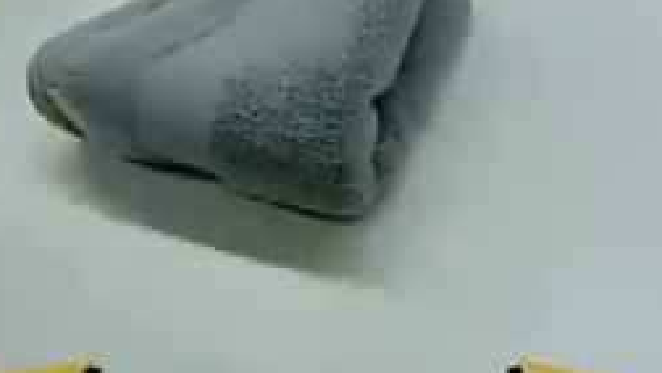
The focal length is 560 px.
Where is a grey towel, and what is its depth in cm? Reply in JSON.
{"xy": [271, 77], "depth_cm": 20.9}
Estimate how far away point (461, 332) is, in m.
0.16
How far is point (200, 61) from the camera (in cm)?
23.0
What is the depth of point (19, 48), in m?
0.45
